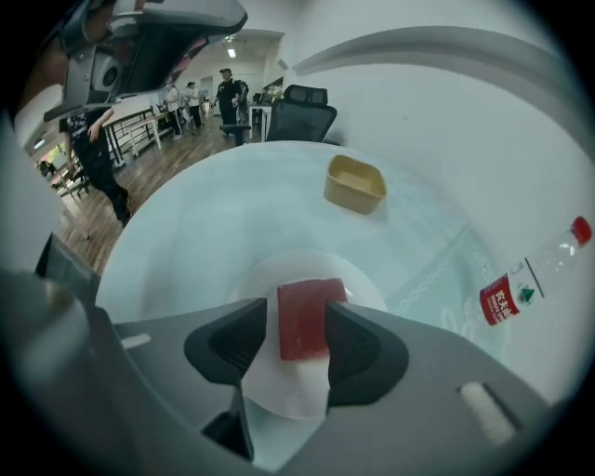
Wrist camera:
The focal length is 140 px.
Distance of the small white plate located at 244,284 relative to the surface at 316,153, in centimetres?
44.5 centimetres or so.
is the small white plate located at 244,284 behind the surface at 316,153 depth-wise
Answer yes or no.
No.
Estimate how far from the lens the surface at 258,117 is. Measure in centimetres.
258.5 centimetres or so.
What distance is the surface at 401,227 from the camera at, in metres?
It's 0.236 metres away.
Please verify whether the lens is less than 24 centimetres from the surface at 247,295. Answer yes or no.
Yes.
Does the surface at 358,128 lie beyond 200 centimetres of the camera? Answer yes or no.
No.
